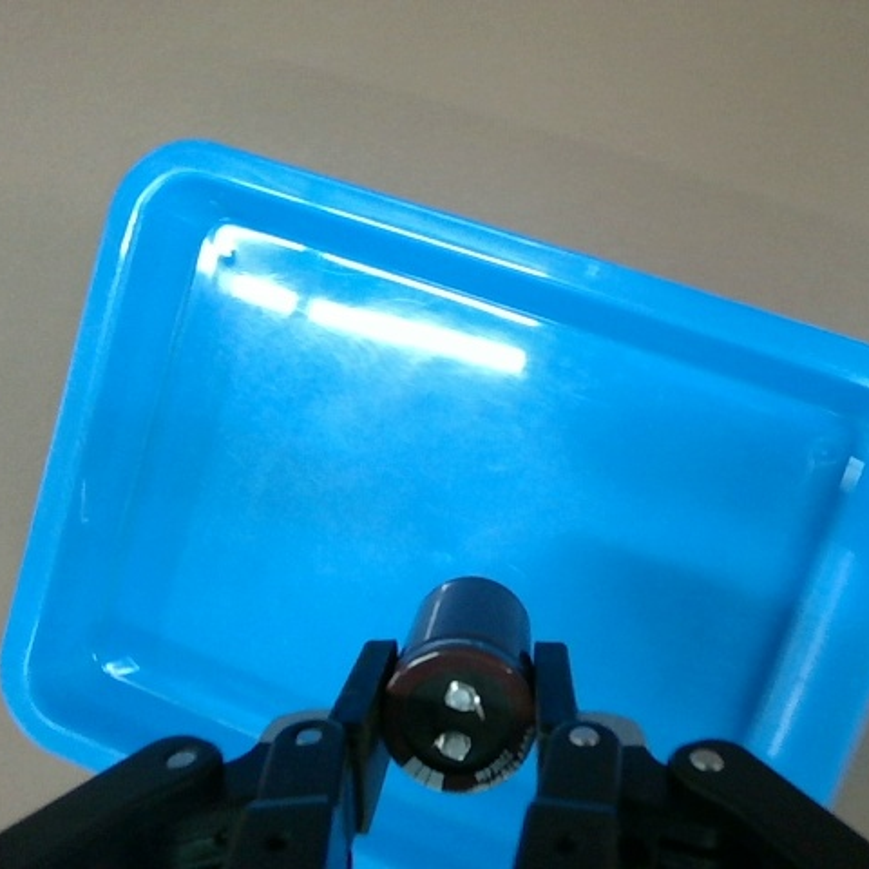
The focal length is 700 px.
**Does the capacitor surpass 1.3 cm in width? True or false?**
true

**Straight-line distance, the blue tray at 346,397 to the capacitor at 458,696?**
~18.5 cm

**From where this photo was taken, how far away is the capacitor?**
~13.2 cm

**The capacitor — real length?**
~4.6 cm

